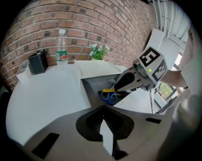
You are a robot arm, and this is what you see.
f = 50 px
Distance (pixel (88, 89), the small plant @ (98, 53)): 9.2 inches
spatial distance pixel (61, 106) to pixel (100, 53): 13.3 inches
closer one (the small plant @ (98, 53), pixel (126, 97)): Pixel (126, 97)
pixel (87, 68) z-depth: 7.5 inches
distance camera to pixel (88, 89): 7.5 inches
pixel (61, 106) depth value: 4.5 inches
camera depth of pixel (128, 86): 5.3 inches
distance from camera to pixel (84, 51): 12.8 inches
